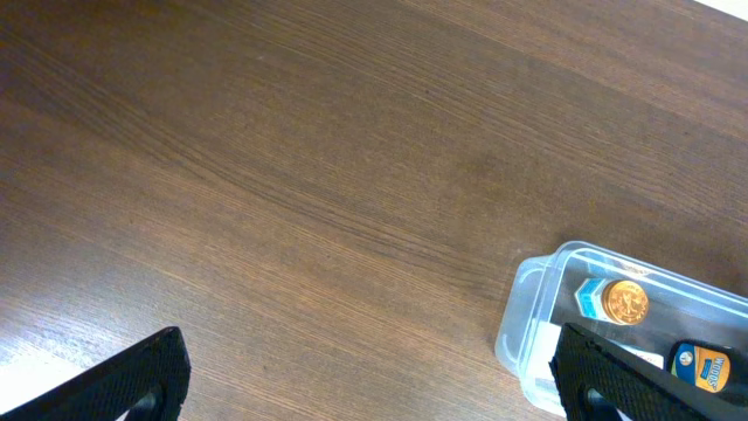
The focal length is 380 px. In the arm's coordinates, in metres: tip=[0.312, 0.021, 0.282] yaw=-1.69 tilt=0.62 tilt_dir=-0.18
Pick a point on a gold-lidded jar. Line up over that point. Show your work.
Gold-lidded jar: at (624, 297)
Going straight down, the gripper lands at: (360, 290)
Offset right in the image ≈ 0.237 m
Offset up in the image ≈ -0.001 m
Image right, in the arm's axes = (cos(yaw), sin(yaw)) = (cos(-1.69), sin(-1.69)) = (-0.119, -0.993)
Image up, in the arm's axes = (-sin(yaw), cos(yaw)) = (0.993, -0.119)
Move = offset right × image right + offset up × image up = 0.237 × (-0.119, -0.993) + (-0.001) × (0.993, -0.119) = (-0.029, -0.235) m
Target = tip + move = (0.312, 0.021) + (-0.029, -0.235) = (0.283, -0.214) m
Distance to move = √((-0.029)² + (-0.235)²) = 0.237 m
Lined up before the move (within 0.02 m)? 0.237 ≥ 0.02, so no
